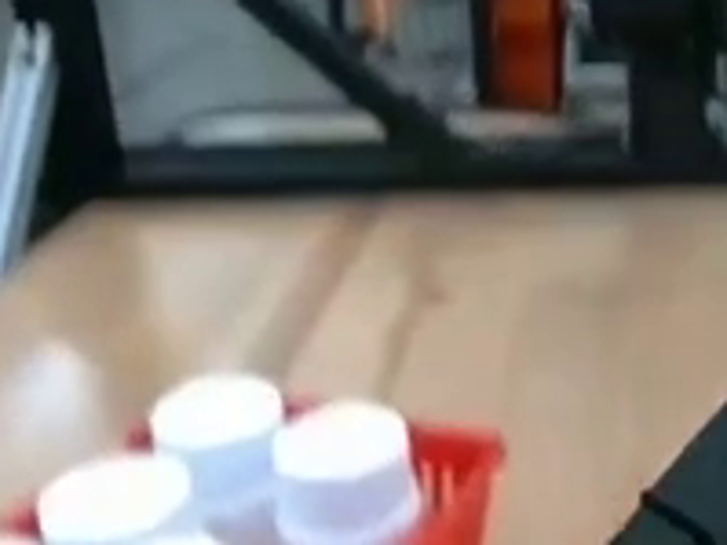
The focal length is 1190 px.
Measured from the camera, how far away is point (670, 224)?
652mm

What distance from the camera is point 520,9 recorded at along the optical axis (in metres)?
2.601

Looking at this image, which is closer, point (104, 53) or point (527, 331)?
point (527, 331)

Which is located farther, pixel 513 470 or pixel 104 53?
pixel 104 53

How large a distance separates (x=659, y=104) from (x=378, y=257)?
195 millimetres

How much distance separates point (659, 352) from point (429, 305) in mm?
127

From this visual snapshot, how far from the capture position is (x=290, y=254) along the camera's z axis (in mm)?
675

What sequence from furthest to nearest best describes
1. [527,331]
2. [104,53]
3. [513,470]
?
[104,53] > [527,331] > [513,470]

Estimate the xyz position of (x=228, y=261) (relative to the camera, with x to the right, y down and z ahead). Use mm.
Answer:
(-67, -7, 673)

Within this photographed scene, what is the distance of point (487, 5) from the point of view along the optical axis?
262.8cm

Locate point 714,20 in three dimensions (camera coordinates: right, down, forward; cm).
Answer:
(20.4, -14.9, 66.4)

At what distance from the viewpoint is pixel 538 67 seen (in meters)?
2.625

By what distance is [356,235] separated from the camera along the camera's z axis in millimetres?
688

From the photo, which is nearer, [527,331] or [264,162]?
[527,331]

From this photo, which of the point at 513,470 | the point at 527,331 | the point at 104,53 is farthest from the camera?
the point at 104,53

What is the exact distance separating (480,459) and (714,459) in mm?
269

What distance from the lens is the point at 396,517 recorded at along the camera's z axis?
333mm

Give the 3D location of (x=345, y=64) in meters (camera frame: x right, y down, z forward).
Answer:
(-0.008, -0.124, 0.721)

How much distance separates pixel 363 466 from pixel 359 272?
30.9 cm

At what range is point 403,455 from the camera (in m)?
0.335

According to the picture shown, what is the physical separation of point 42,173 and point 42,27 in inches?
3.30

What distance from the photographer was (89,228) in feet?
2.456

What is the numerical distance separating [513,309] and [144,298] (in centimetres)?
18.7
